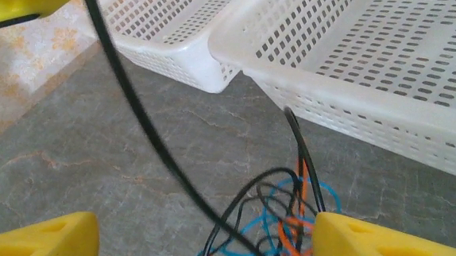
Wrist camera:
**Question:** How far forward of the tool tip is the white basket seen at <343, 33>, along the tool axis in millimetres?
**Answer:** about 290mm

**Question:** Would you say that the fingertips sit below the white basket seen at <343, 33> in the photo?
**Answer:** yes

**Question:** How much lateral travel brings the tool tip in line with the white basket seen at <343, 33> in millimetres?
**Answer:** right 159mm

